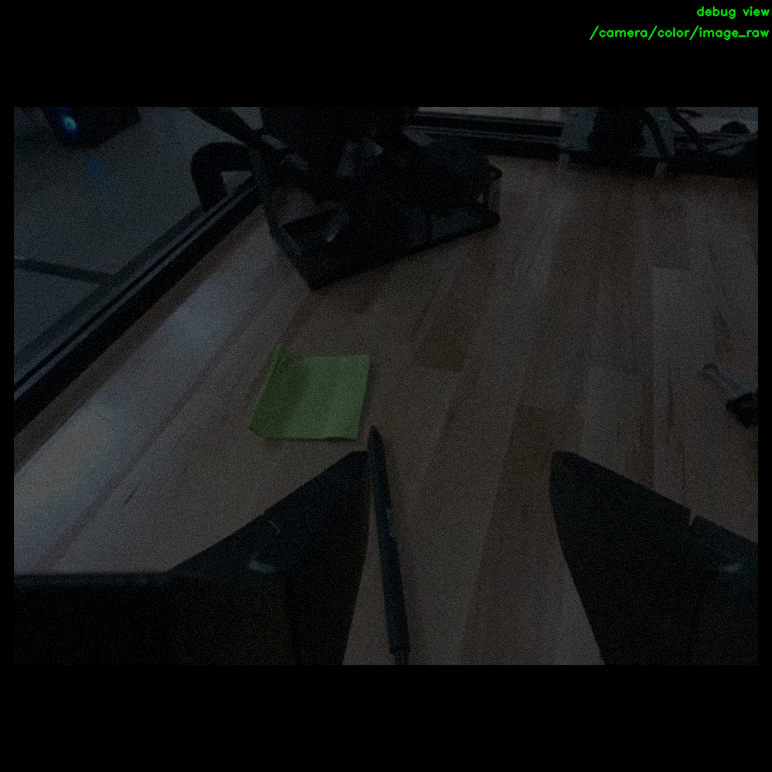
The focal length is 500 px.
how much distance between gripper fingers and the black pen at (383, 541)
roughly 180 mm
